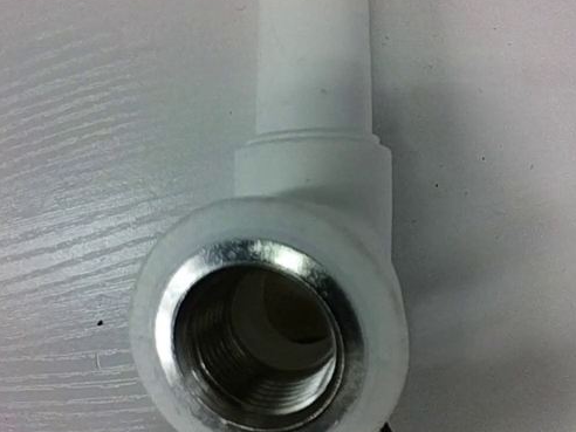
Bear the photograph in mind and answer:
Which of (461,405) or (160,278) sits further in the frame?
(461,405)

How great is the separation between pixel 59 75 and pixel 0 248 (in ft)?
0.161

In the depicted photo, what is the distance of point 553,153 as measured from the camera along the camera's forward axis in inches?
4.48

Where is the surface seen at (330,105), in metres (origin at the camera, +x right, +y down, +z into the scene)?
(0.008, -0.021, 0.076)

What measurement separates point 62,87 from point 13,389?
8.6 cm

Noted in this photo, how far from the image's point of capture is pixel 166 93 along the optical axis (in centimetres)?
9.7

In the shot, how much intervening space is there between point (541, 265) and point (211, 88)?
0.374 ft

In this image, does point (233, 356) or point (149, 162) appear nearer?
point (233, 356)

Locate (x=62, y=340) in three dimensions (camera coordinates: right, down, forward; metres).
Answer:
(-0.061, 0.033, 0.094)

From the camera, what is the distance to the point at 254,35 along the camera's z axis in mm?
100

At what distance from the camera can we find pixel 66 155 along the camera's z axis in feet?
0.307

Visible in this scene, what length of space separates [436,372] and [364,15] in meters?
0.100

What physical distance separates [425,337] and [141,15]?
120mm

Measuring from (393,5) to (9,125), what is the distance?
0.373 ft

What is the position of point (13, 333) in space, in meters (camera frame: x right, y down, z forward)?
(-0.077, 0.031, 0.092)

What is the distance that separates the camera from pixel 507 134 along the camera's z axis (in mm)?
111

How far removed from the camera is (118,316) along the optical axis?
96 mm

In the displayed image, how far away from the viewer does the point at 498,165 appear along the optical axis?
11.0 centimetres

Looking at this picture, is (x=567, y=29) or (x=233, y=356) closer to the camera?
(x=233, y=356)

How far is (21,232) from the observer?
0.302 feet

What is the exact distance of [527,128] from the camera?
112mm
